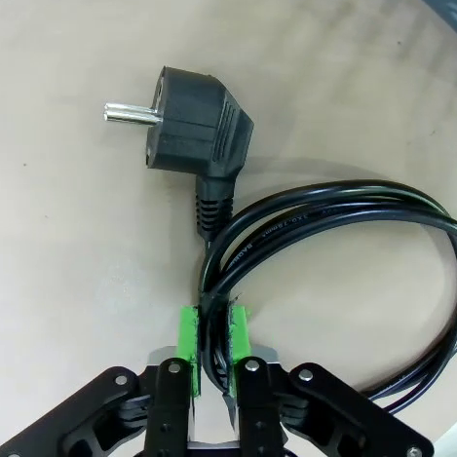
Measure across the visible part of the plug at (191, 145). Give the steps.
Actual span ≈ 3.5 cm
Opposite edges: (162, 169), (239, 107)
Span in pixels = √((239 − 162)² + (169 − 107)²) = 99 px
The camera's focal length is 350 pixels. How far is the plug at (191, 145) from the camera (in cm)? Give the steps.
Distance from the camera = focal length × actual span ÷ span in pixels = 350 × 3.5 ÷ 99 = 12.4 cm
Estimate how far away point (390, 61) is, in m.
0.133
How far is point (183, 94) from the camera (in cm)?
11.1
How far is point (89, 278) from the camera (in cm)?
16.6
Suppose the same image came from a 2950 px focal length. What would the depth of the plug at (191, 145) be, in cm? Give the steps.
Distance from the camera = focal length × actual span ÷ span in pixels = 2950 × 3.5 ÷ 99 = 104.3 cm
